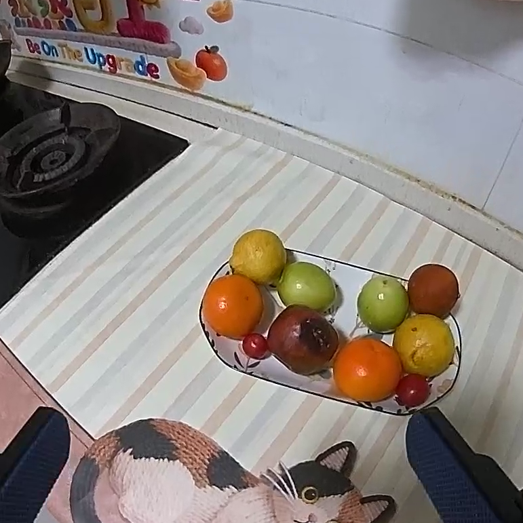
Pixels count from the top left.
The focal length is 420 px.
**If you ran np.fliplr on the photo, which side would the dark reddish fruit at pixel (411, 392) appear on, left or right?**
Left.

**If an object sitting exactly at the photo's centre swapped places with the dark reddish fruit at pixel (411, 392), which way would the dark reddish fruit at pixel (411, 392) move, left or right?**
Left.

